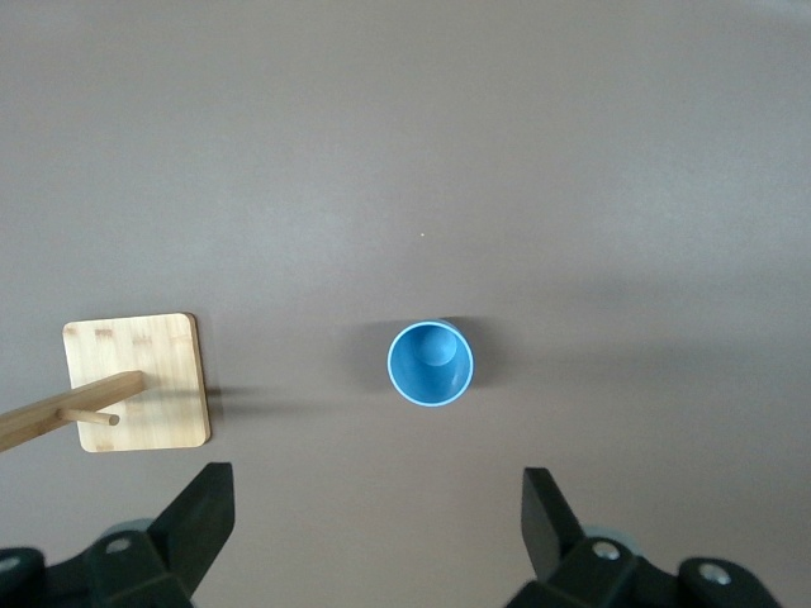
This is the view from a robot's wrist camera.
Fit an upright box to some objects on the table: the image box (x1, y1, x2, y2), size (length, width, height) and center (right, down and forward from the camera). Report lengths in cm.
- blue cup: [388, 320, 474, 407]; [8.2, 7.1, 8.2]; [2.8, 5.8, 51.3] cm

